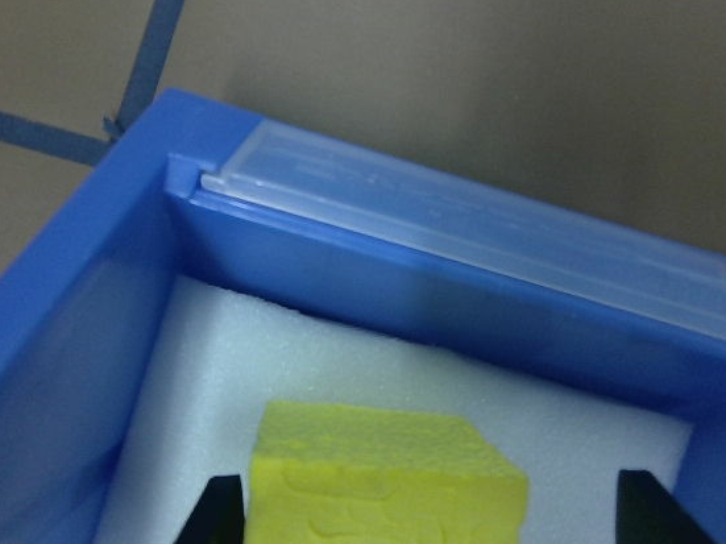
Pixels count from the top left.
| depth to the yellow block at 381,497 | 0.124 m |
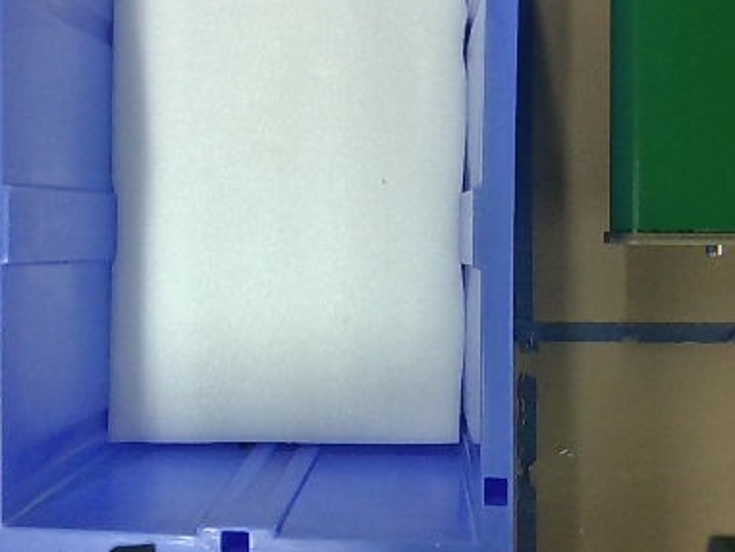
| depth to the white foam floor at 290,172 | 0.425 m |
